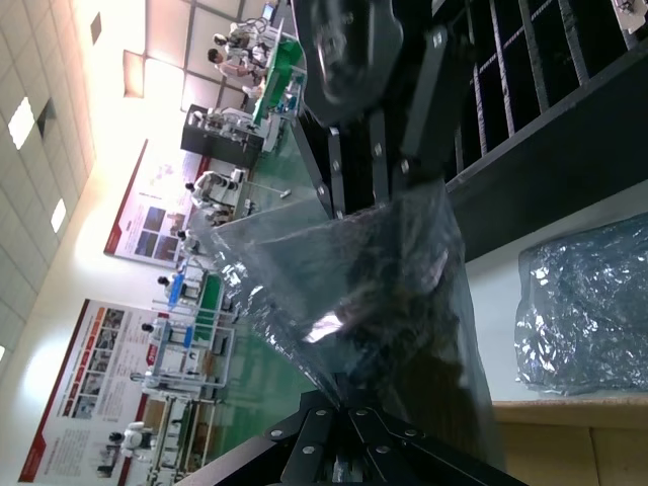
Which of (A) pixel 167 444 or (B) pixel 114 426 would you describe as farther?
(B) pixel 114 426

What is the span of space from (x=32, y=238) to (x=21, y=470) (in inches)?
139.91

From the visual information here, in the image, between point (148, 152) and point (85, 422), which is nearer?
point (85, 422)

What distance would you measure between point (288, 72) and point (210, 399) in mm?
4976

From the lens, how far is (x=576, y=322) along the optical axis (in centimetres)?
40.1

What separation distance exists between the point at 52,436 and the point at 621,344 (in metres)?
8.070

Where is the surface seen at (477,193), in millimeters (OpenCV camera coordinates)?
(173, -52, 439)

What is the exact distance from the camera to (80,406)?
6521 millimetres

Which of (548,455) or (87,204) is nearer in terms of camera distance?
(548,455)

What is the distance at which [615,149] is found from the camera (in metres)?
0.351

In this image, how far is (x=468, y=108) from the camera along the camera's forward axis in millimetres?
513

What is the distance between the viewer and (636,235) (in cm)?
37.3

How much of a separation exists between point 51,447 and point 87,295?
2442mm

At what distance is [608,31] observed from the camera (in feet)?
1.262

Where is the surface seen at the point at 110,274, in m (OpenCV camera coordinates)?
(-3.890, 0.623, 7.300)

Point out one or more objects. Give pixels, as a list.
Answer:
- bag (344, 305)

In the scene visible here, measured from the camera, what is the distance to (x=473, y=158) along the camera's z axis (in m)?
0.493

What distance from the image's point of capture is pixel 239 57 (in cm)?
619.2
